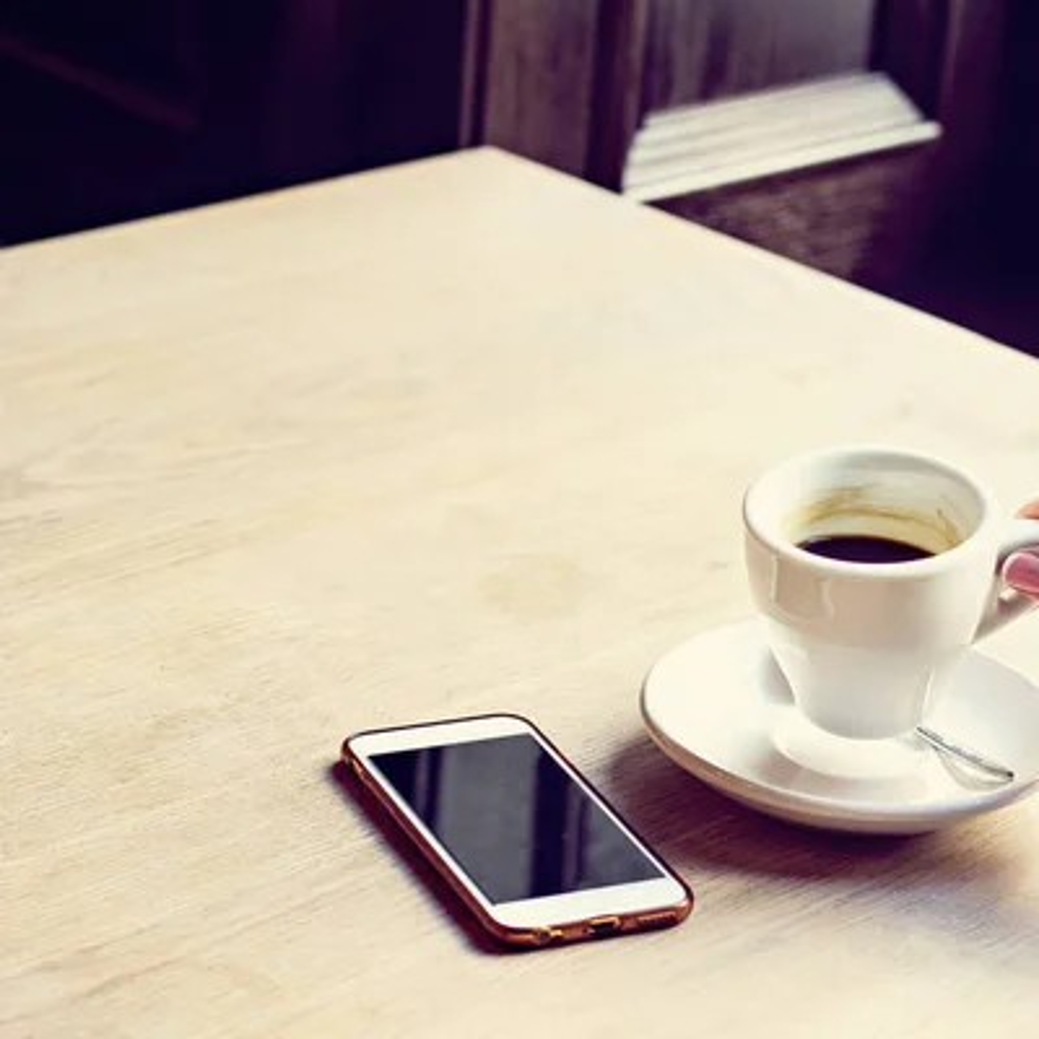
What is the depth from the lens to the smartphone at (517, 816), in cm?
134.5
